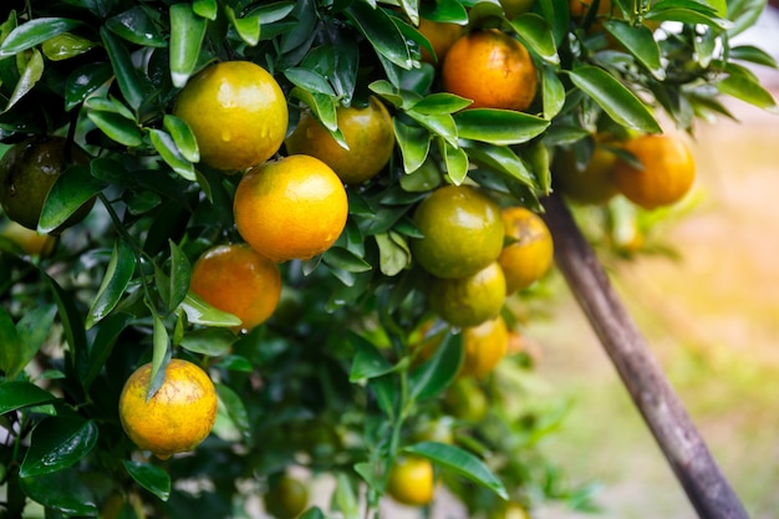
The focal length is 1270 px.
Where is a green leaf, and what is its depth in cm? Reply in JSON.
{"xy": [459, 464], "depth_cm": 86.6}
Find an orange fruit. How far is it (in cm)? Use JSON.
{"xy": [290, 208], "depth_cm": 70.2}
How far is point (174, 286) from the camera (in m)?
0.710
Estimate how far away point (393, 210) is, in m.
0.804
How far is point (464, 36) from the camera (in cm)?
78.0
